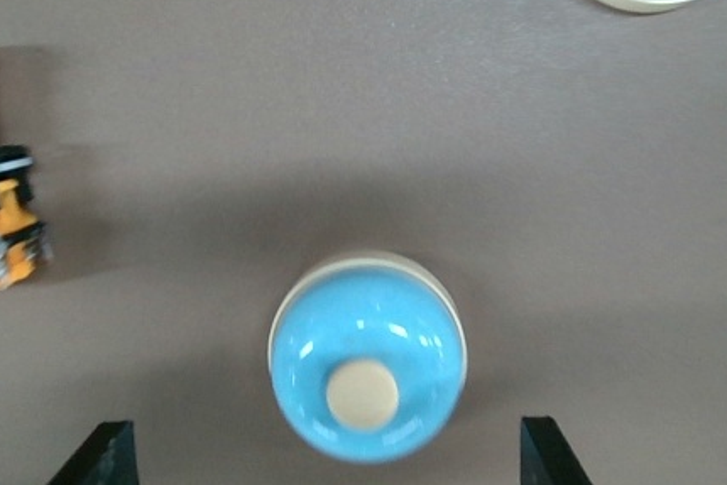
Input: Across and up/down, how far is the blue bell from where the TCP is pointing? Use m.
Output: right 0.010 / up 0.011
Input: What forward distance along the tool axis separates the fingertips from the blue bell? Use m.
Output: 0.020
